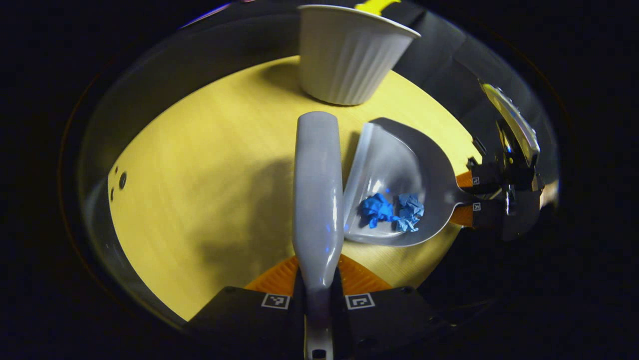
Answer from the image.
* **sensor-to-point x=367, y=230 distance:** 0.205 metres
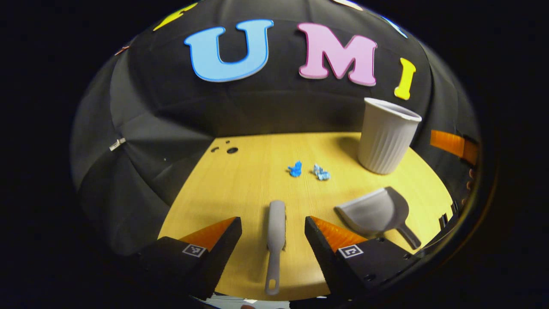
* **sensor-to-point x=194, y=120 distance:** 0.537 metres
